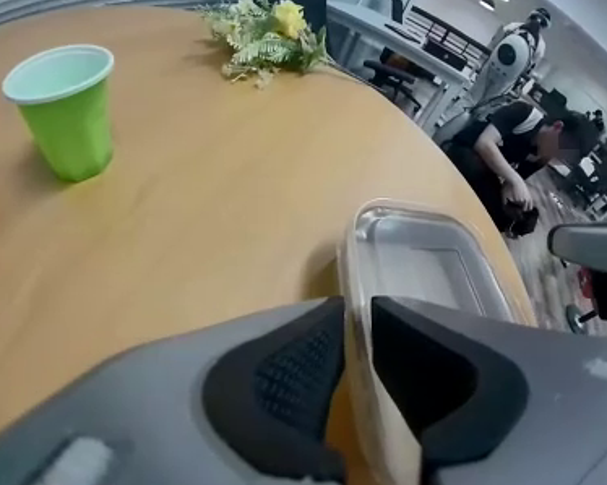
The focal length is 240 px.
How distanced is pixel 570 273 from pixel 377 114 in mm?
2734

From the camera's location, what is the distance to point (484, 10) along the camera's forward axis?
192.0 centimetres

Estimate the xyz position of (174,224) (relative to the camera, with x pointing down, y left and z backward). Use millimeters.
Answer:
(-9, 87, -163)

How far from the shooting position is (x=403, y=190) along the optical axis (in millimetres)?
245

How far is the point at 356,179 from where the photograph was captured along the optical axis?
234 mm

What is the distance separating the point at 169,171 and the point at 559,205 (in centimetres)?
412.8

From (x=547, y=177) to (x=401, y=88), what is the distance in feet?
9.99

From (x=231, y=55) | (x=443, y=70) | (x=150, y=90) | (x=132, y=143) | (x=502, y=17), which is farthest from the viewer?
(x=502, y=17)

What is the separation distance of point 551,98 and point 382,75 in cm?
392.4

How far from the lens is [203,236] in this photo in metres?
0.17

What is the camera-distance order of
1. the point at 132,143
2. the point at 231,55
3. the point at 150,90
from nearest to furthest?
the point at 132,143, the point at 150,90, the point at 231,55

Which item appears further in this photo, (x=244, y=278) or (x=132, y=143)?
(x=132, y=143)

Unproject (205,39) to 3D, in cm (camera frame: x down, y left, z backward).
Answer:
(-32.1, 18.1, -31.5)

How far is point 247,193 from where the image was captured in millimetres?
192

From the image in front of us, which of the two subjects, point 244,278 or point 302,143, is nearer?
point 244,278

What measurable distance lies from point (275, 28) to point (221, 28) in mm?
75

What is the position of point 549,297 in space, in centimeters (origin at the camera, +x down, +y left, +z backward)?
(54.6, -180.4, -134.5)

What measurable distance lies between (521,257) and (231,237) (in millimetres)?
2192

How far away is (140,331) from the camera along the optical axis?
12.8 centimetres

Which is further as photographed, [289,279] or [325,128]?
[325,128]

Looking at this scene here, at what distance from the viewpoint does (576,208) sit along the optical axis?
95.97 inches

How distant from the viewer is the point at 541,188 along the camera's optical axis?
7.705 ft

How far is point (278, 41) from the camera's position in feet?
0.88
